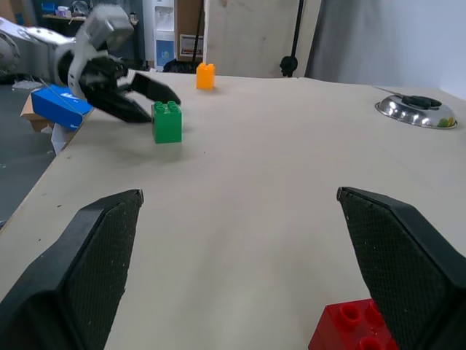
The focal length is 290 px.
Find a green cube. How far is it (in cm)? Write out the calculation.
Position in the image: (165, 114)
Endpoints: (167, 103), (167, 142)
Size in pixels = 142 − 103 = 39 px
Real size ≈ 4.8 cm
Distance = focal length × real size / size in pixels = 290 × 4.8 / 39 = 35.7 cm
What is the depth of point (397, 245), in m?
0.07
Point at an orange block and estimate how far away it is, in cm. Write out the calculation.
Position in the image: (204, 72)
Endpoints: (205, 65), (205, 89)
Size in pixels = 89 − 65 = 24 px
Real size ≈ 4.5 cm
Distance = focal length × real size / size in pixels = 290 × 4.5 / 24 = 54.4 cm
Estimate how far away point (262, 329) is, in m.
0.16
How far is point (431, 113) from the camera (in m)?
0.50
